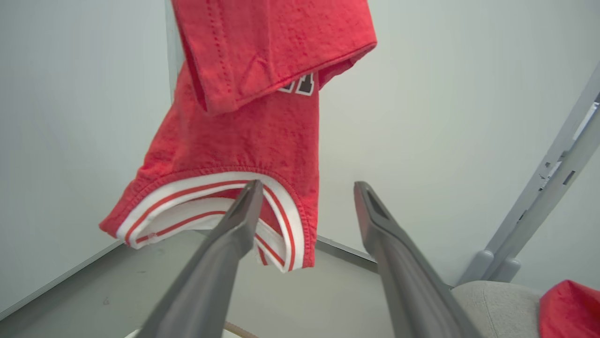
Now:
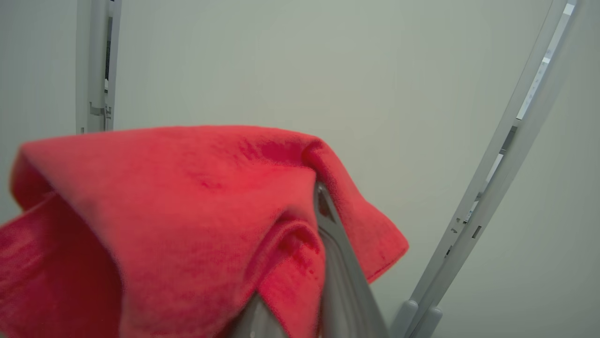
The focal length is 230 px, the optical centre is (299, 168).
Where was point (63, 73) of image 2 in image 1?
[154, 39]
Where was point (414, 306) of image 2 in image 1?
[489, 256]
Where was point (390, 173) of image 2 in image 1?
[470, 116]
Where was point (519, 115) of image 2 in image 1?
out of view
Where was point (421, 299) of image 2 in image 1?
[497, 251]
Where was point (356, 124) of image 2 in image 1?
[432, 63]
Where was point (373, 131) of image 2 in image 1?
[452, 70]
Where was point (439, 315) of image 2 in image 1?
[518, 266]
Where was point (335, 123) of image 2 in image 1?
[409, 65]
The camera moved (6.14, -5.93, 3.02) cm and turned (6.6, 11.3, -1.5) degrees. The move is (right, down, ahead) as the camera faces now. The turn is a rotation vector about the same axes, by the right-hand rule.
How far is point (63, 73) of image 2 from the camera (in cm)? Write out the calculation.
Match in image 1: (154, 39)
Lens distortion: too large to triangulate
Depth by eye ≈ 46.2 cm
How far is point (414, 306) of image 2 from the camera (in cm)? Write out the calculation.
Match in image 1: (489, 256)
Lens distortion: small
Without the rotation = (489, 256) rotated by (-6.6, -11.3, 1.5) degrees = (427, 278)
Parallax in y = 278 - 306 = -28 px
Pixels from centre = 278 - 168 = 110 px
Depth = (focal length × move down - pixels from centre × move ahead) / parallax = (230 × (-5.93) - 110 × 3.02) / (-28) = (-1363.9 - 332.2) / (-28) = -1696.1 / (-28) = 60.6 cm
